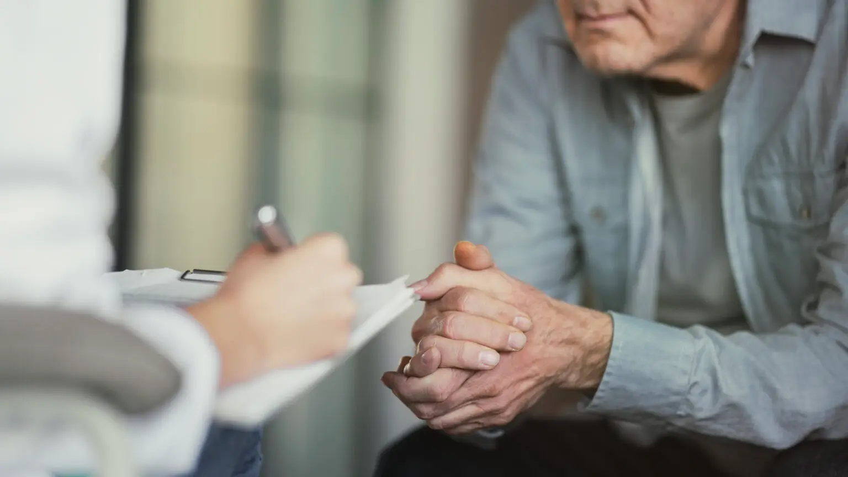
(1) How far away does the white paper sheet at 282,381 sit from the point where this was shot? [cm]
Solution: approx. 79.6 cm
